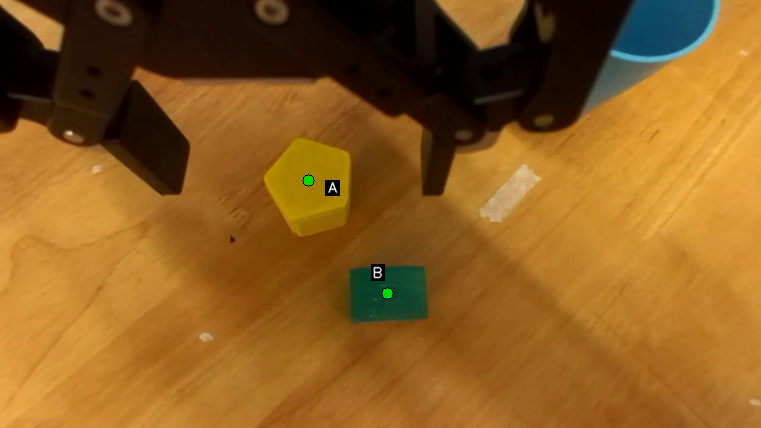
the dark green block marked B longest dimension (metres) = 0.033
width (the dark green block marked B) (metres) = 0.023
